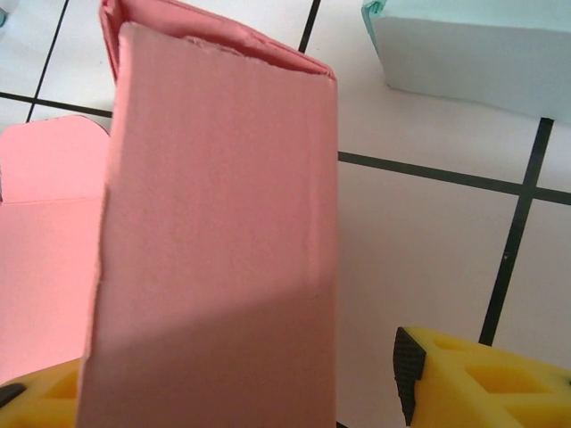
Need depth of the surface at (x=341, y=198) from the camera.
14.3 cm.

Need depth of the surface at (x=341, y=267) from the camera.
13.8 cm.

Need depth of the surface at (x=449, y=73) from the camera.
11.6 cm.

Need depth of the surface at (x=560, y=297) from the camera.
10.8 cm.

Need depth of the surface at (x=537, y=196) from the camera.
11.5 cm.

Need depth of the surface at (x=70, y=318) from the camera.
15.2 cm.

